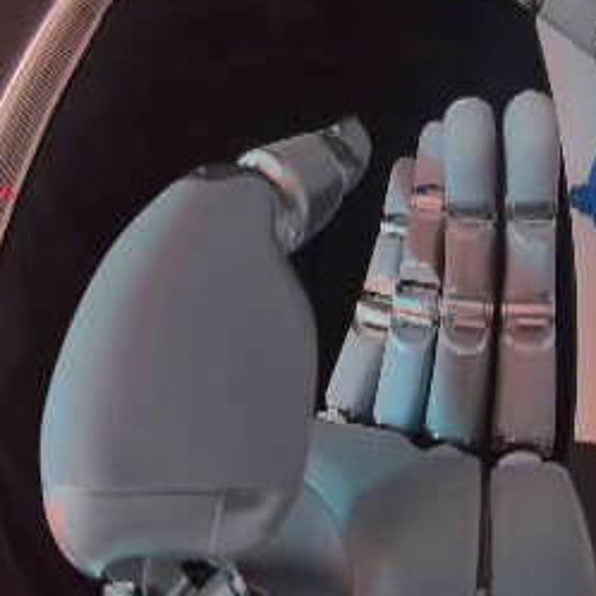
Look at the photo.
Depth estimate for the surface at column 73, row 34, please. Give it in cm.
About 97.1cm from the camera.
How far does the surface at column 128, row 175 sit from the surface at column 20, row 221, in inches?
Close to 26.0in.
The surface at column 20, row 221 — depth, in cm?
It's about 102.2cm away.
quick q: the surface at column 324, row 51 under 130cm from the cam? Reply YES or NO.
YES.
